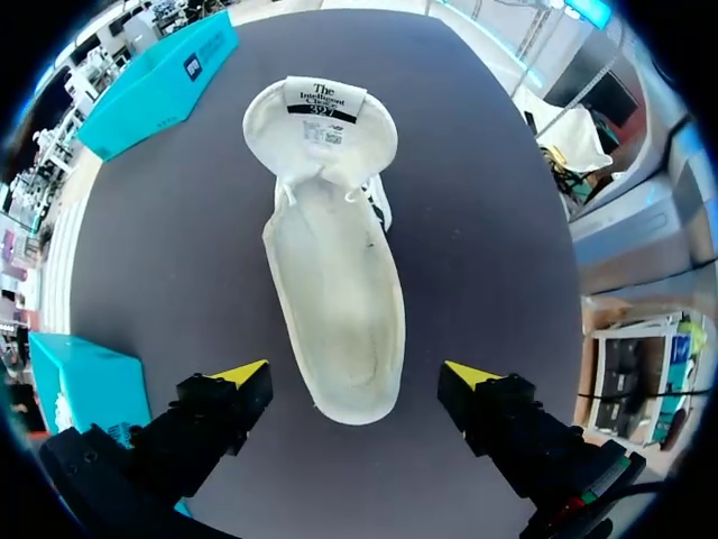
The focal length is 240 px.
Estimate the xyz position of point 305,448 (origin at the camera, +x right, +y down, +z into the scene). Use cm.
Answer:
(-5.5, 18.6, 20.2)

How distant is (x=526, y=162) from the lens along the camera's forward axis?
0.924 feet

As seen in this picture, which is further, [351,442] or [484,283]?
[484,283]

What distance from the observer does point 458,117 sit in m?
0.290

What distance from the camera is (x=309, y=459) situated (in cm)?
19.9

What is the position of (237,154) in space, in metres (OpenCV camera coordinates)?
(-0.163, -0.164, 0.263)

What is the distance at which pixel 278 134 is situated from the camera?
0.323 feet

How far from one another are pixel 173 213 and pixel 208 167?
0.080 m

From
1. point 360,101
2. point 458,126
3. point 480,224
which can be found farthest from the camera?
point 458,126

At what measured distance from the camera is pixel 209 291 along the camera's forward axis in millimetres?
229

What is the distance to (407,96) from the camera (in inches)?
11.61

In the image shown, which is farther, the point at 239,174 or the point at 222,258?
the point at 239,174

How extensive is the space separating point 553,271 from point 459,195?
0.176 metres

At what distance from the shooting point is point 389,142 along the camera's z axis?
3.81 inches

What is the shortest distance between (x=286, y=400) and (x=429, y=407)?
0.487 feet

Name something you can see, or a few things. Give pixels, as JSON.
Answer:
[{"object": "shoe", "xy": [337, 282]}]

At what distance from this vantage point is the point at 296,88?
0.077 meters

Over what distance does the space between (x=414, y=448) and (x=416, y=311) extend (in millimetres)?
156
